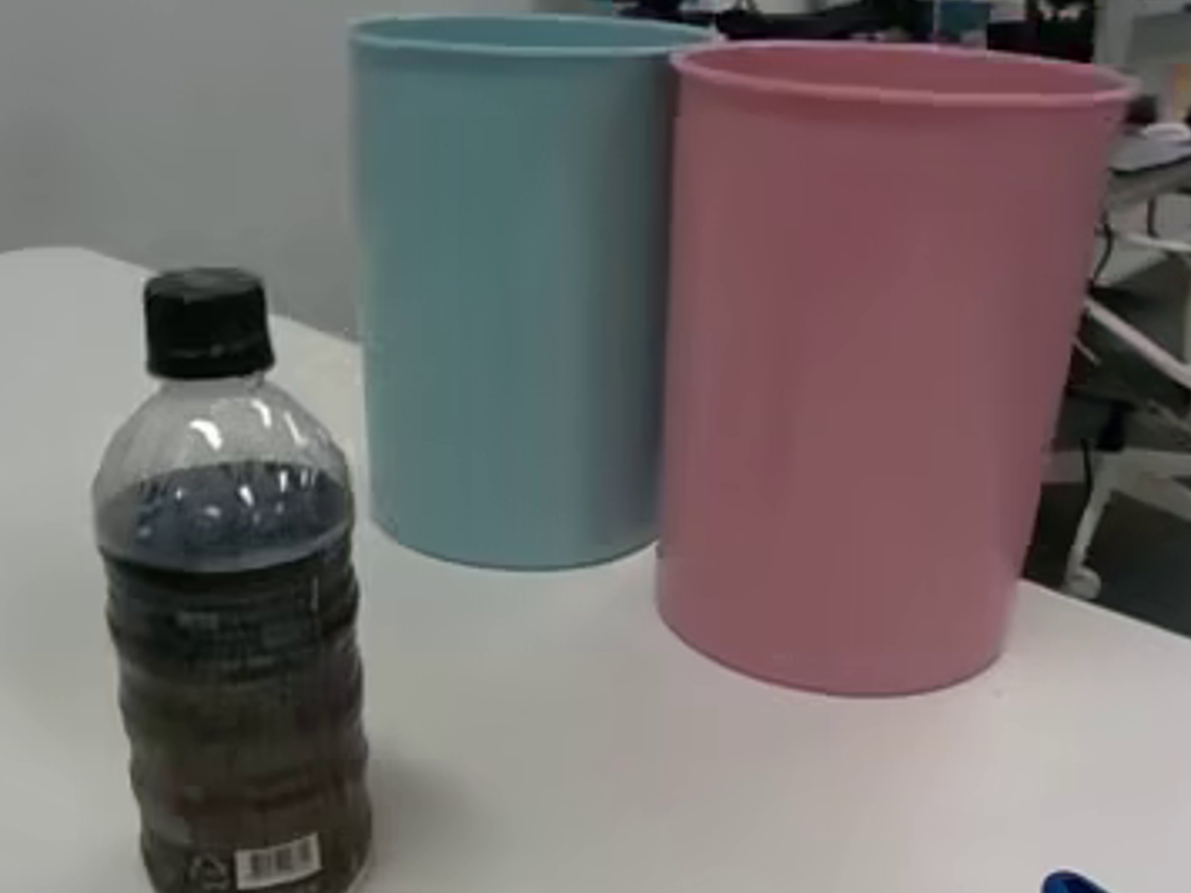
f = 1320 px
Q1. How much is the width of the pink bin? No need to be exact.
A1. 14 centimeters

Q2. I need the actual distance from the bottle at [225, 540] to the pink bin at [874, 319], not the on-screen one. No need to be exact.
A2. 23 centimeters

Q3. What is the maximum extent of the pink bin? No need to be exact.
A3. 27 centimeters

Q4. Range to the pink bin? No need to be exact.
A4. 44 centimeters

